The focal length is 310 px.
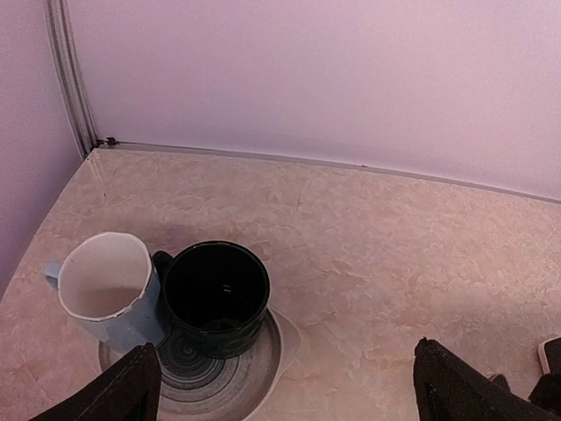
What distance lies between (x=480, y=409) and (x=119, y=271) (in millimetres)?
273

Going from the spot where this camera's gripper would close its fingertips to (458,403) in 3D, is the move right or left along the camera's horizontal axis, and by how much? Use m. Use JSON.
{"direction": "right", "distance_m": 0.048}

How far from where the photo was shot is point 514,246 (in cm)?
43.0

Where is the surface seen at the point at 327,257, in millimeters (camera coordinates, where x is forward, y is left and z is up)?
(390, -59, -59)

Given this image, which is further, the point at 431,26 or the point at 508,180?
the point at 508,180

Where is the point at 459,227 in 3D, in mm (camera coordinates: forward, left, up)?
(450, -292, -27)

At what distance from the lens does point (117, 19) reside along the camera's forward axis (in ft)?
1.235

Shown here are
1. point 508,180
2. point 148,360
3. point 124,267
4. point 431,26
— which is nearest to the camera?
point 148,360

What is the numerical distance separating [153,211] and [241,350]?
245mm

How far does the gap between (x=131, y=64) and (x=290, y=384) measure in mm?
517

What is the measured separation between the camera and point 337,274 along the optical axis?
14.67 inches

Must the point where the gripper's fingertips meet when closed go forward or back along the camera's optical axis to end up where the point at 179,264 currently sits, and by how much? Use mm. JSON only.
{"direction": "forward", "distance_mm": 162}

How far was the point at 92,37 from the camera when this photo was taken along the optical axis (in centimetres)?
39.3

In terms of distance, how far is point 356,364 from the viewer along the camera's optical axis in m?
0.294

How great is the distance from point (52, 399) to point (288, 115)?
1.713ft

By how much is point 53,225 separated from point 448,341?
1.849 feet

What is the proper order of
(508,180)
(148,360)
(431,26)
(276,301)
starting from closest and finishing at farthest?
(148,360)
(276,301)
(431,26)
(508,180)

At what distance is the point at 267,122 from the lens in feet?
1.688

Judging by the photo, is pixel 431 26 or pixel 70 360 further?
pixel 431 26

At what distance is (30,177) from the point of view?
1.273 feet

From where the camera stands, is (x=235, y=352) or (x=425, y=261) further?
(x=425, y=261)

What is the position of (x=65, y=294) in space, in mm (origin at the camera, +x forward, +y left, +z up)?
(193, 167, -64)

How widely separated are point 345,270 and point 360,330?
81mm

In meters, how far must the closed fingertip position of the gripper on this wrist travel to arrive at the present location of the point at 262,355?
0.213

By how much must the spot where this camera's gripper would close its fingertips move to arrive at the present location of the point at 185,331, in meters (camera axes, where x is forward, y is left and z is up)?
(0.128, 0.076, -0.043)

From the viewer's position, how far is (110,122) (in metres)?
0.520

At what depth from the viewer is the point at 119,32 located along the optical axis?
394 millimetres
